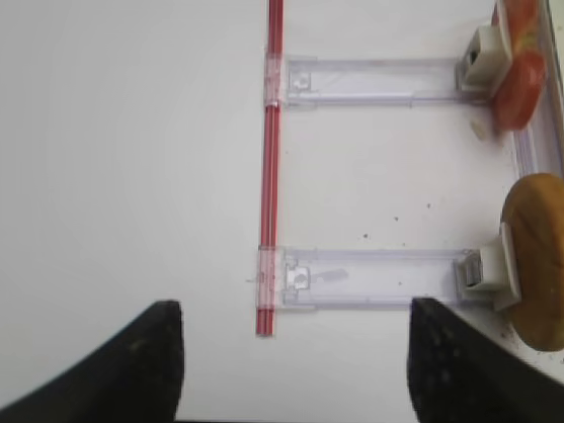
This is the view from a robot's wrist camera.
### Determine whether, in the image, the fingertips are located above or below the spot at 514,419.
The fingertips appear above the spot at 514,419 in the image.

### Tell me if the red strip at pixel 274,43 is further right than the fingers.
no

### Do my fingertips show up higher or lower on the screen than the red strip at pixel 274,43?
The fingertips are lower in the photo.

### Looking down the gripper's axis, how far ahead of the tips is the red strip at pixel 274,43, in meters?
The red strip at pixel 274,43 is 0.280 m ahead.

